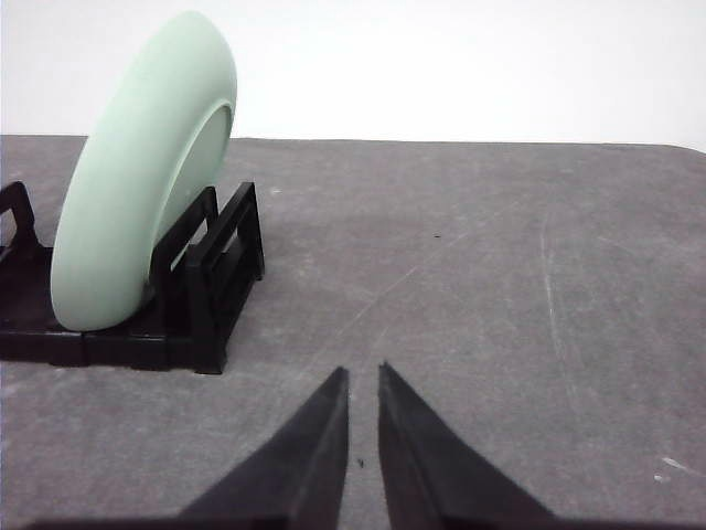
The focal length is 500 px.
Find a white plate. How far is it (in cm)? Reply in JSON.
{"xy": [156, 148], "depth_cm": 22.7}
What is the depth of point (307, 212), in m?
0.497
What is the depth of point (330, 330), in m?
0.338
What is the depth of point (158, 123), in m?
0.226
